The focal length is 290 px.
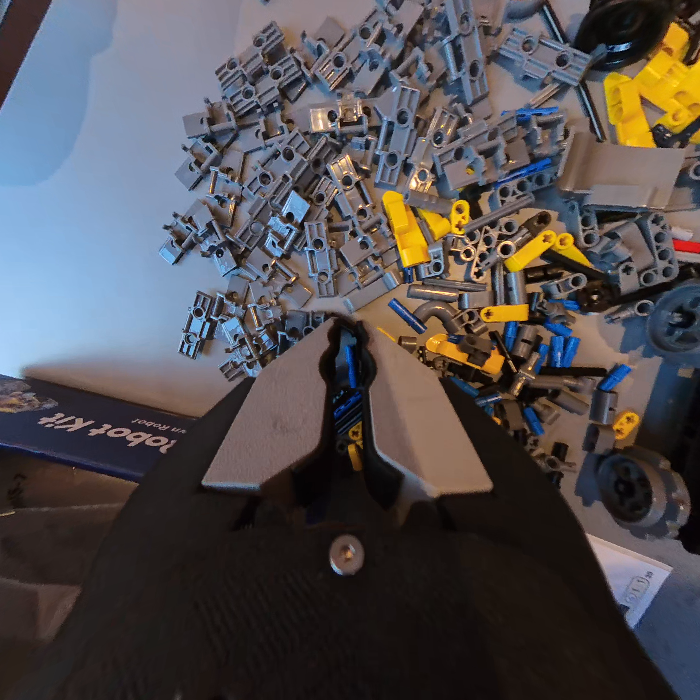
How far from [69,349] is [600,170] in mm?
301

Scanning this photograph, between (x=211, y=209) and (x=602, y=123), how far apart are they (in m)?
0.194

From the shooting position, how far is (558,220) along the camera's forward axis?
143mm

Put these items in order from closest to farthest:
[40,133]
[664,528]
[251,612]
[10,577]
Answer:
1. [251,612]
2. [10,577]
3. [664,528]
4. [40,133]

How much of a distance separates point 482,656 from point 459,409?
0.170 ft

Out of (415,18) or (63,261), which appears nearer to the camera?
(415,18)

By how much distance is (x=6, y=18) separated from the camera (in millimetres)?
158

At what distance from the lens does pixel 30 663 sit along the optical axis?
107 mm

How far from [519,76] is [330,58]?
0.087m

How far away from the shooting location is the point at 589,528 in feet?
0.538

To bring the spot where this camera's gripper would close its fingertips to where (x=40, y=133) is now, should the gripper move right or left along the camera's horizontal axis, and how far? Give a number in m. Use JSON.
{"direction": "left", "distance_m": 0.174}

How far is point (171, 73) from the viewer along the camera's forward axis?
0.501 feet

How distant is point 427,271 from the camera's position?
147 millimetres

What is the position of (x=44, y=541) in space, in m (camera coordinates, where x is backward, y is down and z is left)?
(-0.106, 0.069, 0.111)

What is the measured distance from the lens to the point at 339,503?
178 mm

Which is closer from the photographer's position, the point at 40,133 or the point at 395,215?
the point at 395,215

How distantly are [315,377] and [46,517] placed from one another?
0.382ft

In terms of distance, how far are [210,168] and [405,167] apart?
0.099m

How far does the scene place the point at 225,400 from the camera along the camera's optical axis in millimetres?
87

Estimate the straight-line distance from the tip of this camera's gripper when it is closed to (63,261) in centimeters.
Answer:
17.6

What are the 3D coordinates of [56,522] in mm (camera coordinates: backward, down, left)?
(-110, 65, 110)

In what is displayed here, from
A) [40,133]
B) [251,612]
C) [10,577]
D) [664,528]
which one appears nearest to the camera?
[251,612]

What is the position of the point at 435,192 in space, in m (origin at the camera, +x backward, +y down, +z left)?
(-0.147, -0.079, -0.042)

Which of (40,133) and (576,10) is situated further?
(40,133)

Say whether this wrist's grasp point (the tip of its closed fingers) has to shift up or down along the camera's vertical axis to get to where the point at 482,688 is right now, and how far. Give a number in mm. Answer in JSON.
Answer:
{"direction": "down", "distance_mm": 58}

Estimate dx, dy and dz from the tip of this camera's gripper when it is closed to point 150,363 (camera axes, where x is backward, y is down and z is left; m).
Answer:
(-0.027, 0.023, 0.121)

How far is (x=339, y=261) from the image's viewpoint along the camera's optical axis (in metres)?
0.157
